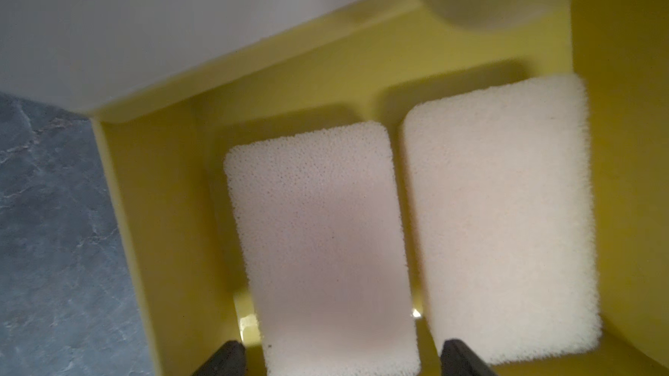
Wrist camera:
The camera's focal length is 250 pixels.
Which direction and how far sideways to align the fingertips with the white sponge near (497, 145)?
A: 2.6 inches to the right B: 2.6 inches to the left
A
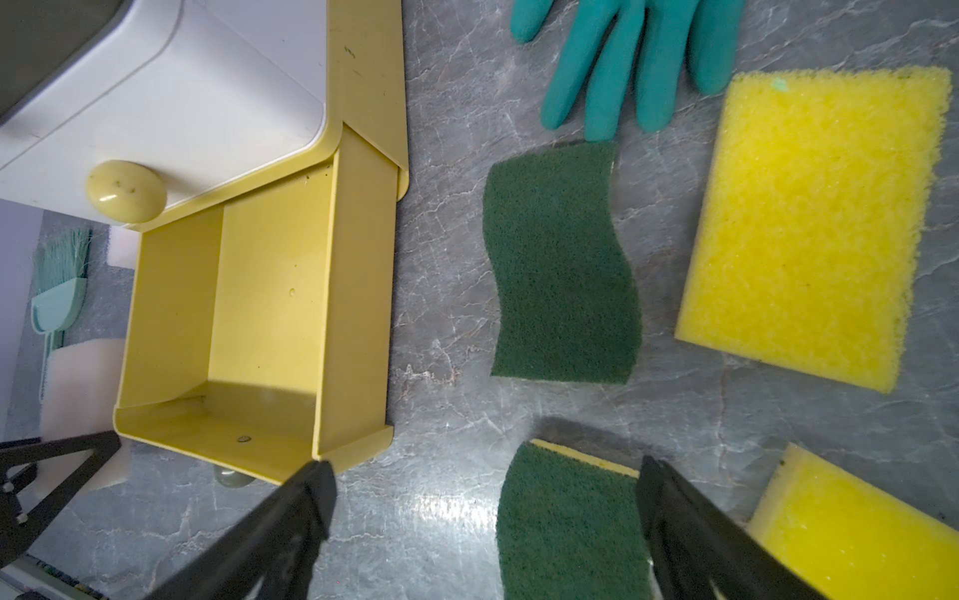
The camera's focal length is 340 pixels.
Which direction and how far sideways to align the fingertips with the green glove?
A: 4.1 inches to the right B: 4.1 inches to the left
A
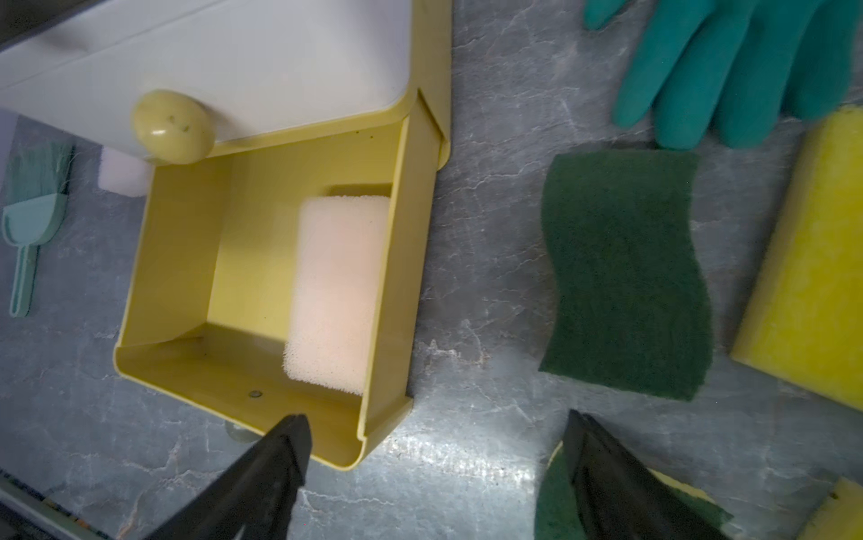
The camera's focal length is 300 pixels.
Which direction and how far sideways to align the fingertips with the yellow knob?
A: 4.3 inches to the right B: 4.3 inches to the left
B
